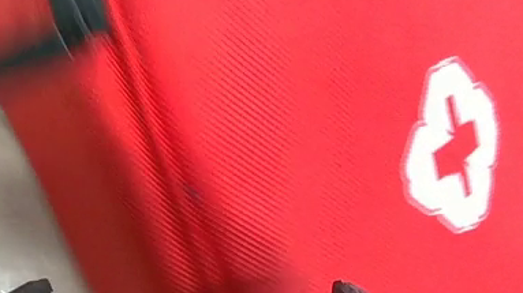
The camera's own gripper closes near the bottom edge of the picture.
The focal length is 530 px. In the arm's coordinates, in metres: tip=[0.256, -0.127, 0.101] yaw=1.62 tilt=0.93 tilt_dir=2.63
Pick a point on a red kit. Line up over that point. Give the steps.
Red kit: pixel (320, 102)
Going straight down, the gripper lands at: (166, 280)
Error right in the picture ≈ 0.043 m
Error up in the picture ≈ 0.054 m
Picture right, in the arm's axes = (cos(yaw), sin(yaw)) = (cos(1.62), sin(1.62)) = (-0.049, 0.999)
Picture up, in the arm's axes = (-sin(yaw), cos(yaw)) = (-0.999, -0.049)
Move = error right * picture right + error up * picture up = 0.043 * (-0.049, 0.999) + 0.054 * (-0.999, -0.049) = (-0.056, 0.040) m
New position = tip + move = (0.256, -0.127) + (-0.056, 0.040) = (0.200, -0.087) m
Distance to move = sqrt((-0.056)^2 + 0.040^2) = 0.069 m
Lined up before moving (within 0.02 m)? 0.069 >= 0.02, so no
